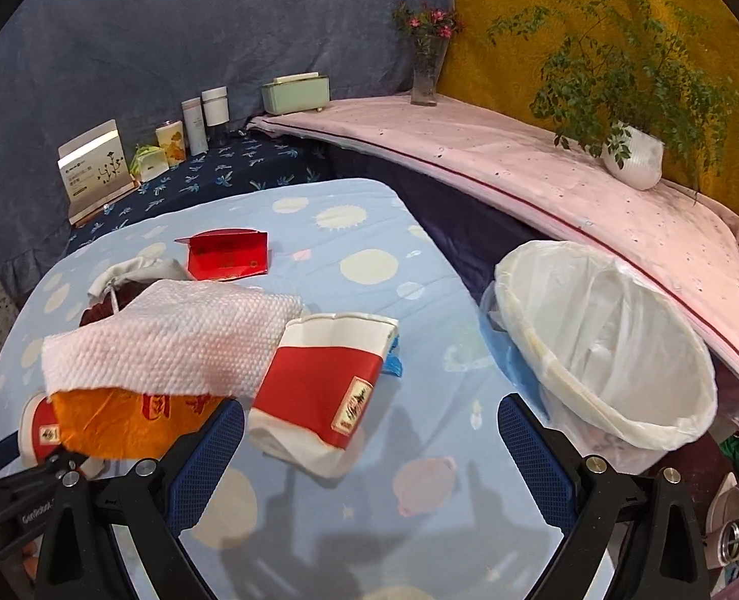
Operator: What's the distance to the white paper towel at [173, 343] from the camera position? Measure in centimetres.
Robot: 13.9 centimeters
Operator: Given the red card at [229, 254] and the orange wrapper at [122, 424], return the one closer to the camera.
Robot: The orange wrapper
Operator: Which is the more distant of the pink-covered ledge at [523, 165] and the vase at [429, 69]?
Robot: The vase
